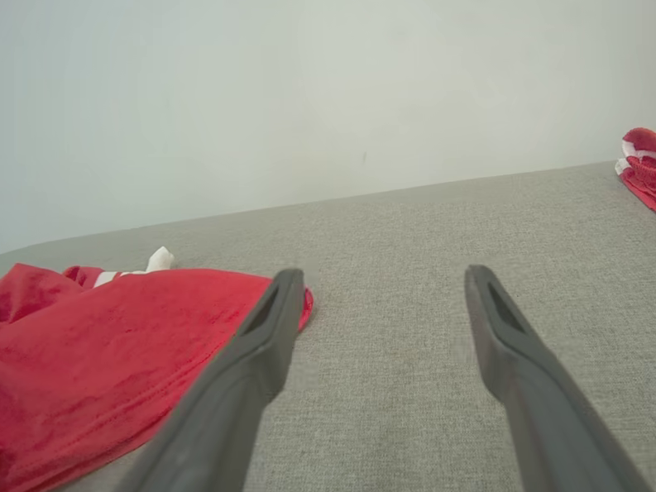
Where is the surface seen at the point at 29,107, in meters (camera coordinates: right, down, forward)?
(-0.468, -0.218, 0.715)

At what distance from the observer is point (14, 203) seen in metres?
0.814

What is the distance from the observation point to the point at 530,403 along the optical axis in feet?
0.217

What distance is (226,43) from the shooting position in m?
0.594

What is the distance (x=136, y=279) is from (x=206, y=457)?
23.5cm

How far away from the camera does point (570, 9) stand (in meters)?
0.466

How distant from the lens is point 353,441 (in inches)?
7.51

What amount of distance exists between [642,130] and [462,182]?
0.593 feet

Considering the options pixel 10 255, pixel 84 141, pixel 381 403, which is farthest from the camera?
pixel 84 141

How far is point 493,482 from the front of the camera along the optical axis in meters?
0.154

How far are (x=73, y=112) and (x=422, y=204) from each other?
1.963 feet

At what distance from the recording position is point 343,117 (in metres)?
0.599

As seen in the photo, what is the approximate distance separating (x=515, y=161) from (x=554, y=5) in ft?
0.655

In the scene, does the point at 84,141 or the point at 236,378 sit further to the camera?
the point at 84,141

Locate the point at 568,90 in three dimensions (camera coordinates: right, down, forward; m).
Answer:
(0.324, -0.213, 0.504)

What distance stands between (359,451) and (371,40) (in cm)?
51.8

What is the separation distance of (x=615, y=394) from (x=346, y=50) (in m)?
0.527

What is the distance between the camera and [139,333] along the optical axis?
0.259 meters

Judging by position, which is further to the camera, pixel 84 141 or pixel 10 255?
pixel 84 141

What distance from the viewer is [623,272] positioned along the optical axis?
0.750 ft

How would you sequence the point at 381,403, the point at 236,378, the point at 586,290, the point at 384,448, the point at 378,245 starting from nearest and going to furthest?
the point at 236,378 → the point at 384,448 → the point at 381,403 → the point at 586,290 → the point at 378,245

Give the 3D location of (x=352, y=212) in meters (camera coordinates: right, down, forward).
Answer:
(0.026, -0.034, 0.415)

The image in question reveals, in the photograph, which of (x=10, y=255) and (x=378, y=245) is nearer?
(x=378, y=245)
